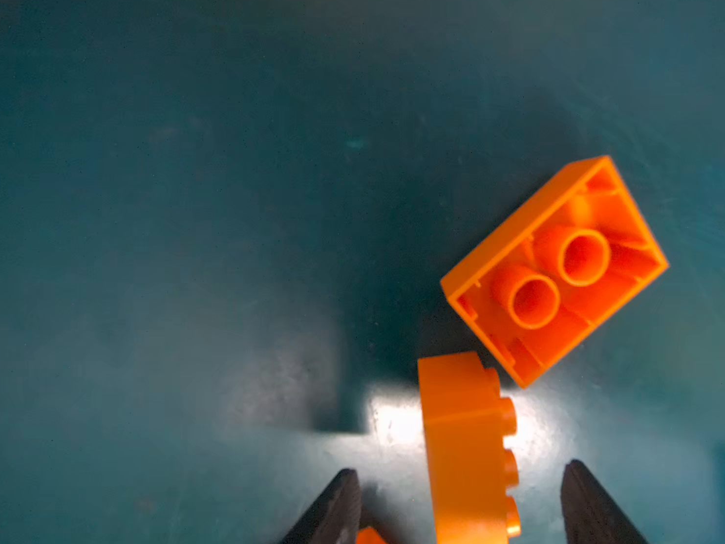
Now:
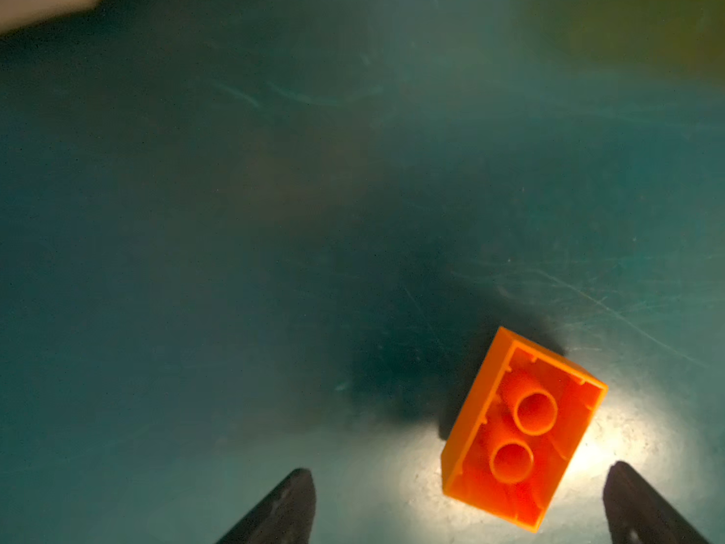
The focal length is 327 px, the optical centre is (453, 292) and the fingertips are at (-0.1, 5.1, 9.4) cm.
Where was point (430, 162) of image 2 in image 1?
out of view
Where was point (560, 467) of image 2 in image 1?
[578, 329]
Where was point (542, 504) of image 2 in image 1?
[543, 361]
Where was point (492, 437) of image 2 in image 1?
[524, 267]
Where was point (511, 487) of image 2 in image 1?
[518, 331]
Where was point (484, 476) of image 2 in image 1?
[495, 306]
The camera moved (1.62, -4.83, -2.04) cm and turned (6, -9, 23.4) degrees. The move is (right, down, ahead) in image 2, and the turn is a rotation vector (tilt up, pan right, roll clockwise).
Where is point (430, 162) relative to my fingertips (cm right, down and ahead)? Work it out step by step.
Same point in image 1: out of view, so can't triangulate
Depth ≈ 10.9 cm
Right of the camera ≈ -0.8 cm
Down from the camera ≈ -4.1 cm
Offset = (right, down, depth) - fingertips = (-0.8, -4.1, 10.9) - (-0.1, 5.1, 9.4) = (-0.7, -9.2, 1.5) cm
Between the fingers? no
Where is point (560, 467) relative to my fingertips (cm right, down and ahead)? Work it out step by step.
Same point in image 1: (578, 329)
Lens distortion: small
With the camera's turn undone = (578, 329) rotated by (-6, 9, -23.4) degrees = (654, 299)
Shift in y = 299 - 467 = -168 px
Pixels from centre = 299 - 292 = 7 px
Depth = (focal length * move down - pixels from centre * move ahead) / shift = (327 * (-4.83) - 7 * (-2.04)) / (-168) = (-1579.41 - (-14.28)) / (-168) = -1565.13 / (-168) = 9.3 cm
Right of the camera ≈ 3.0 cm
Down from the camera ≈ 4.6 cm
Offset = (right, down, depth) - fingertips = (3.0, 4.6, 9.3) - (-0.1, 5.1, 9.4) = (3.1, -0.5, -0.1) cm
Between the fingers? maybe
